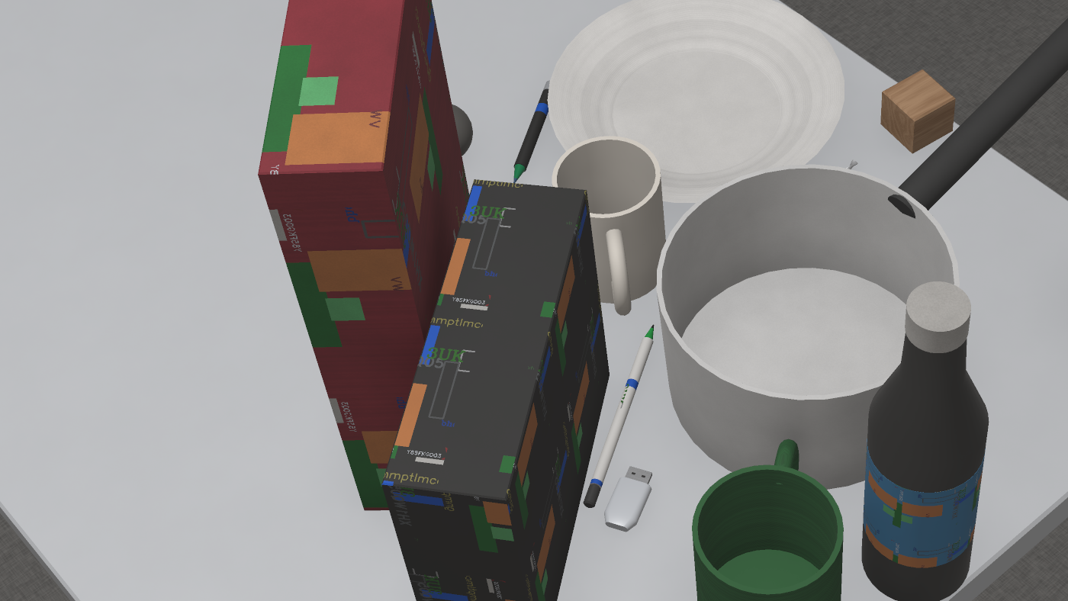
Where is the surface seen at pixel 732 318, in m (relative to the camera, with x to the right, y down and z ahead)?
(0.122, 0.011, 1.238)

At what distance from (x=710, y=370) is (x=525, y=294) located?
4.82 inches

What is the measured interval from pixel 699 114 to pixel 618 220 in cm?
17.7

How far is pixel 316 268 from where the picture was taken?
1003mm

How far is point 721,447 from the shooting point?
1160mm

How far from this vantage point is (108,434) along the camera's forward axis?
48.71 inches

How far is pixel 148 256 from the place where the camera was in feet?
4.341

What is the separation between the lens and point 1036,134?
2.184 m

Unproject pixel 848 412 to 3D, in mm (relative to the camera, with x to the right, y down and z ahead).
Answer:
(172, 61, 1098)

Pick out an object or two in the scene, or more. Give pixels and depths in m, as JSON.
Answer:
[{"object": "block", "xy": [917, 110], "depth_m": 1.288}]

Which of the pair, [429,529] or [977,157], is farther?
[977,157]

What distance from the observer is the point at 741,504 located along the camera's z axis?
109.4 cm

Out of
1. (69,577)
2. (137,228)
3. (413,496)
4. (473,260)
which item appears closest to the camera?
(413,496)

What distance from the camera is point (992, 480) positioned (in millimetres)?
1153

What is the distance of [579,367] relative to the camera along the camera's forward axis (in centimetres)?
112.4

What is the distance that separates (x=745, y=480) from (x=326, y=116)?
30.3cm

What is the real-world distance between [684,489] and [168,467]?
31.3 cm

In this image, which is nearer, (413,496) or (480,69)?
(413,496)
